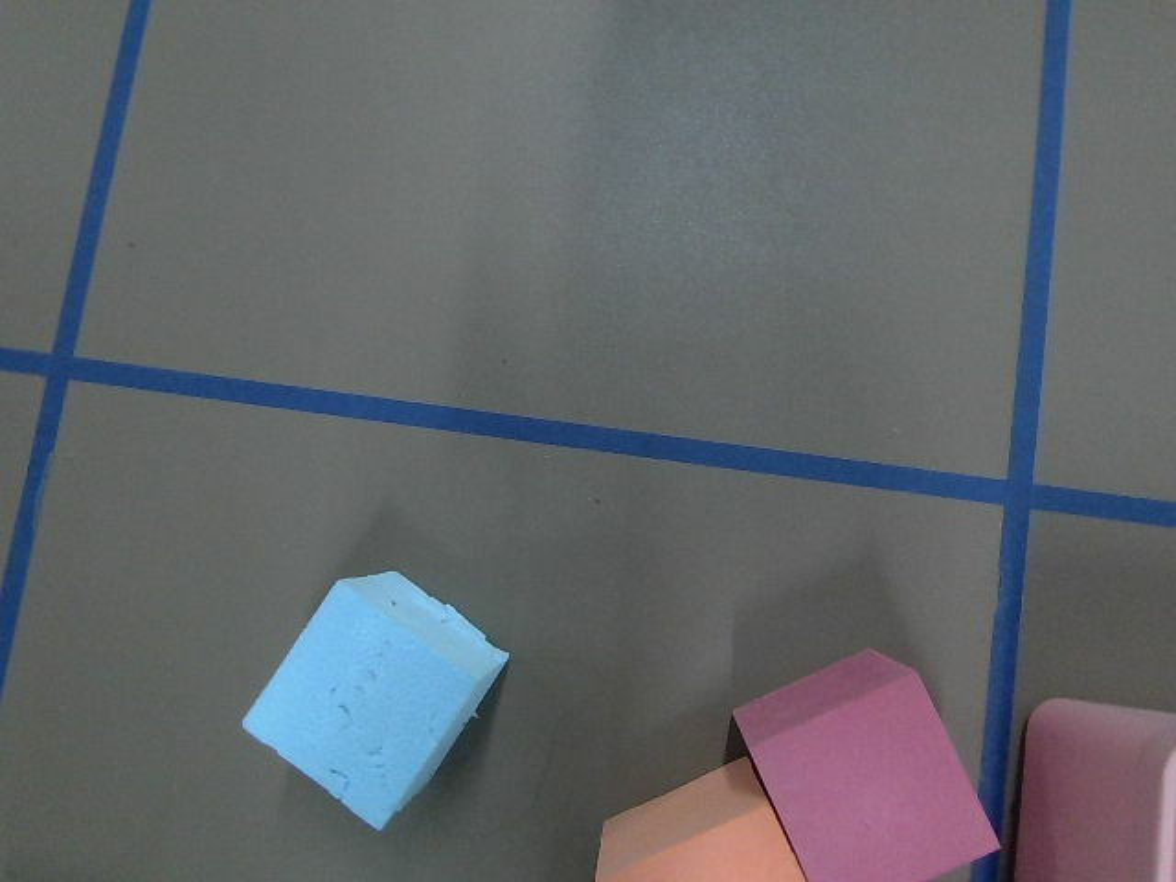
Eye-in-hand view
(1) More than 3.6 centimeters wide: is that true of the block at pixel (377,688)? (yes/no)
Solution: Yes.
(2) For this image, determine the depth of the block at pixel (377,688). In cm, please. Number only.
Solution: 28
